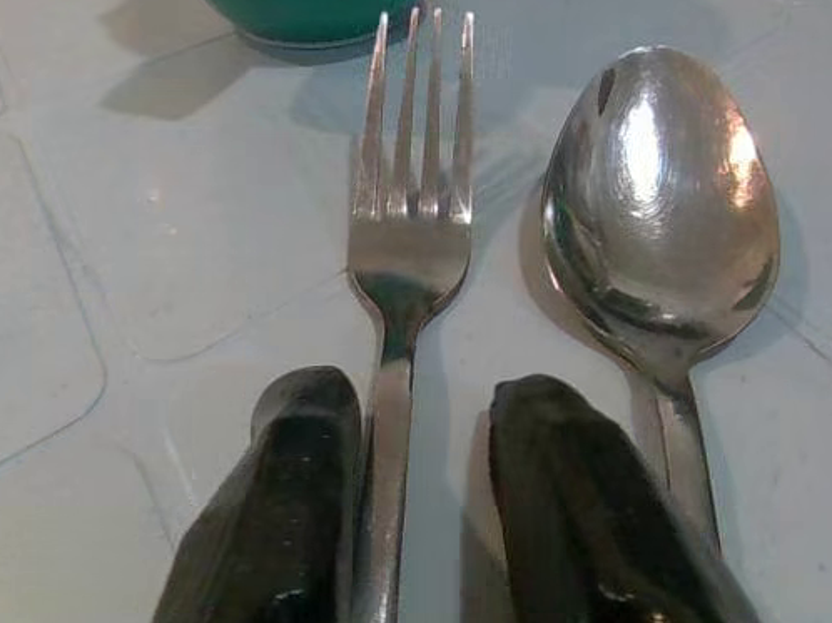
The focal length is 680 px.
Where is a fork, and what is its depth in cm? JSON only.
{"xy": [406, 224], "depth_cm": 13.4}
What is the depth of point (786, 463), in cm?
10.1
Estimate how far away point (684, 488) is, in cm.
9.7
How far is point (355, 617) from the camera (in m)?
0.089
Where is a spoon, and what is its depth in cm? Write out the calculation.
Position in the image: (664, 187)
Edges: (599, 338), (778, 249)
Span in pixels = sqrt((778 - 599)^2 + (338 - 249)^2) = 200 px
Actual span: about 3.4 cm
Depth = focal length * actual span / span in pixels = 680 * 3.4 / 200 = 11.6 cm
